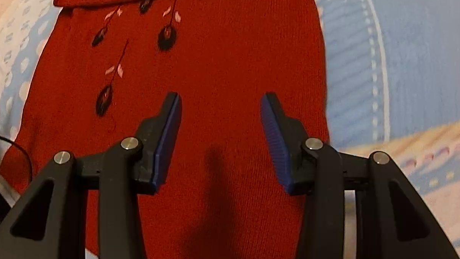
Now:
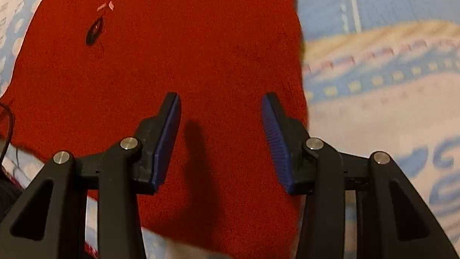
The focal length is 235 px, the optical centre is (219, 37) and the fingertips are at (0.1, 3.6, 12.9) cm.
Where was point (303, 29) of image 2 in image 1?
[330, 135]
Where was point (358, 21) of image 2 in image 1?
[388, 127]
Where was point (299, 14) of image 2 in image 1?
[328, 112]
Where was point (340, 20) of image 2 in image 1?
[370, 125]
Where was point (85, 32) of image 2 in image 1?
[94, 97]
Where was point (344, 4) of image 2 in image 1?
[376, 102]
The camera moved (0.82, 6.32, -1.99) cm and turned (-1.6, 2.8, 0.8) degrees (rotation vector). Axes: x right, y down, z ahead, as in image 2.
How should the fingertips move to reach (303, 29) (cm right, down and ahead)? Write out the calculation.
In image 1: (330, 135)
Lens distortion: too large to triangulate
Depth by eye ≈ 15.5 cm
Right of the camera ≈ 5.8 cm
Down from the camera ≈ -0.5 cm
From the fingertips = (right, down, depth) - fingertips = (5.8, -0.5, 15.5) - (0.1, 3.6, 12.9) = (5.7, -4.1, 2.6) cm
Between the fingers? no
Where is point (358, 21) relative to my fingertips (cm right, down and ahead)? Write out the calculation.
In image 1: (388, 127)
Lens distortion: too large to triangulate
Depth by eye ≈ 14.2 cm
Right of the camera ≈ 9.6 cm
Down from the camera ≈ -1.2 cm
From the fingertips = (right, down, depth) - fingertips = (9.6, -1.2, 14.2) - (0.1, 3.6, 12.9) = (9.5, -4.8, 1.3) cm
Between the fingers? no
